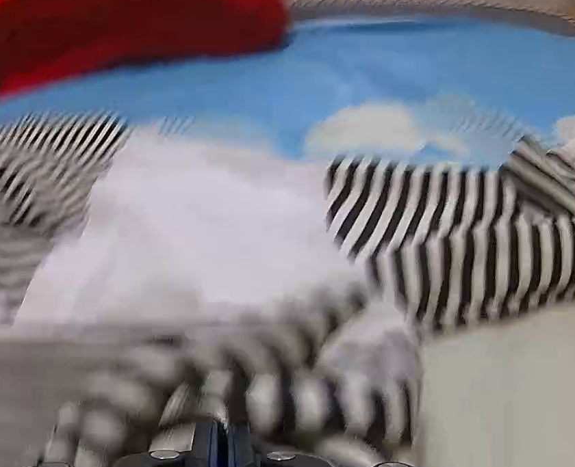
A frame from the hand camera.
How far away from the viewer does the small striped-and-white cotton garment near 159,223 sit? about 0.410m
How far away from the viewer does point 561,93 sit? about 0.697m
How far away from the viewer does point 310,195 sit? about 0.463m
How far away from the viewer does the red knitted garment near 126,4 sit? about 0.809m
